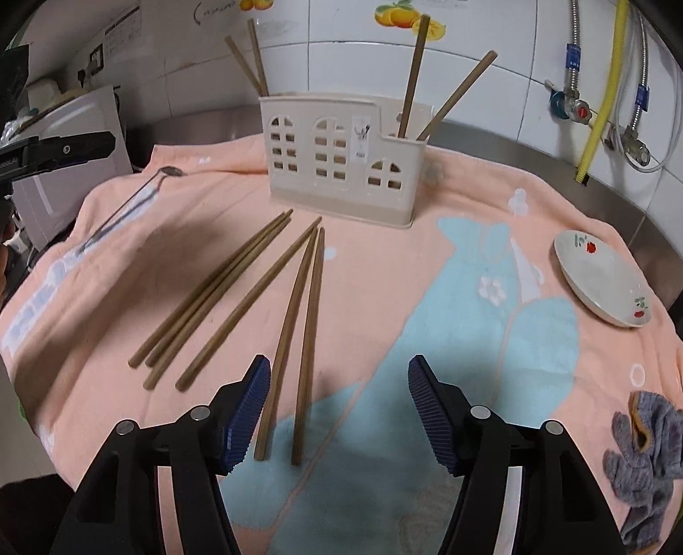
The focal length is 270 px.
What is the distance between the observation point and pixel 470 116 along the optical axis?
12.41 inches

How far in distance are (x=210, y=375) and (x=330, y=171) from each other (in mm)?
237

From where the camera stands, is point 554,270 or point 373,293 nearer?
point 373,293

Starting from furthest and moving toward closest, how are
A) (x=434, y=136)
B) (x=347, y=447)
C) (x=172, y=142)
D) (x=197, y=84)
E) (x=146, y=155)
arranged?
1. (x=146, y=155)
2. (x=172, y=142)
3. (x=197, y=84)
4. (x=434, y=136)
5. (x=347, y=447)

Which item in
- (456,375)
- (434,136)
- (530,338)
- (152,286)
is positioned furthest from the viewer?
(434,136)

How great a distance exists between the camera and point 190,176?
0.395 metres

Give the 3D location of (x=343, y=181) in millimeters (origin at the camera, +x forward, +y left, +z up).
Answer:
(294, -2, 107)

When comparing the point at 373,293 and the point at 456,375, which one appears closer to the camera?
the point at 456,375

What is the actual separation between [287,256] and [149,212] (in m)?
0.268

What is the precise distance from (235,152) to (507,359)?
47.2cm

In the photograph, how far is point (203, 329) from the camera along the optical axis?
0.653ft

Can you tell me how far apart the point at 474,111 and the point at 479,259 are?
226 mm

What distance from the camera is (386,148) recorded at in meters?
0.251

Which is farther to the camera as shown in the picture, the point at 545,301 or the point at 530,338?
the point at 545,301

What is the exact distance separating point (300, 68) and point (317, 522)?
52.0 centimetres

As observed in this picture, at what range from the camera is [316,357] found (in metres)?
0.188

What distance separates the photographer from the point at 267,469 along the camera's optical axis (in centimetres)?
12.9

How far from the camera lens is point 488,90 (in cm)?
27.9

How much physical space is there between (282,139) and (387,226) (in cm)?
16.0

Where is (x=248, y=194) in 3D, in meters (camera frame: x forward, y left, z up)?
(0.364, 0.132, 0.120)

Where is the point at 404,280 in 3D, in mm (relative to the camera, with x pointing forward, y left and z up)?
(249, -58, -3)

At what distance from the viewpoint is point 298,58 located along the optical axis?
0.321 metres

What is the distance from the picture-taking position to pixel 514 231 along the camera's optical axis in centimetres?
32.8
